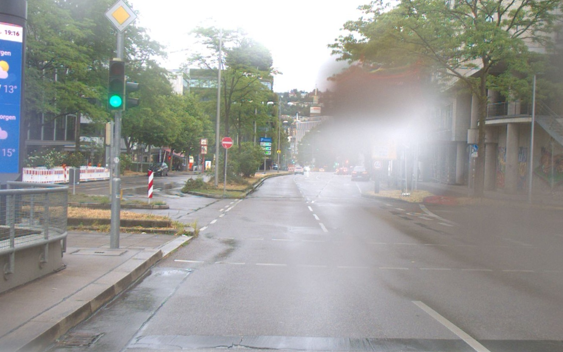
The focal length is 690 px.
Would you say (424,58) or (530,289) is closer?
(530,289)

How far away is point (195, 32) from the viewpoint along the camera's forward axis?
4531cm

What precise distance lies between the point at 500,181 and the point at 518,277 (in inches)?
1634

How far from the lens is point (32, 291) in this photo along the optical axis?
7.71 m

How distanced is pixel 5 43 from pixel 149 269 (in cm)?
818

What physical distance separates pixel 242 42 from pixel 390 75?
1177 cm

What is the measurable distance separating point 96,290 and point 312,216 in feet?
53.7

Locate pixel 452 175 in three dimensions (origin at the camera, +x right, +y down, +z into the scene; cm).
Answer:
(1773, -7, 7080)

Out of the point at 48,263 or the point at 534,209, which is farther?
the point at 534,209

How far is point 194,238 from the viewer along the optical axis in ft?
51.0

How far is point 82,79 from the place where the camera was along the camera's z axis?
203 ft

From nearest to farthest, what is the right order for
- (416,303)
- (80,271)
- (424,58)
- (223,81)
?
1. (416,303)
2. (80,271)
3. (424,58)
4. (223,81)

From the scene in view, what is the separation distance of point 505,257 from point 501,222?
10615mm

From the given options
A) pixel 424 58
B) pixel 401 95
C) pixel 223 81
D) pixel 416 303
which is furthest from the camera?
pixel 223 81

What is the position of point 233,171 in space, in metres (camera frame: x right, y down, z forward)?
(-3.80, -0.34, 54.32)

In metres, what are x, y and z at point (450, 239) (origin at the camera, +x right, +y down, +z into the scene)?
(4.20, 1.49, 16.89)

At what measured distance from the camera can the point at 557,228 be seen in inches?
825

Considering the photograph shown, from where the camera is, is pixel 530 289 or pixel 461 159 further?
pixel 461 159

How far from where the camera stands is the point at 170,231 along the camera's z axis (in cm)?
1573

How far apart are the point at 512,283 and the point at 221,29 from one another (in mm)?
35805

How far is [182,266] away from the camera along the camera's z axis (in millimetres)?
11004

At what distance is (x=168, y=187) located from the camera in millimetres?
26759

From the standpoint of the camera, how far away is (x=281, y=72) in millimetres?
47527
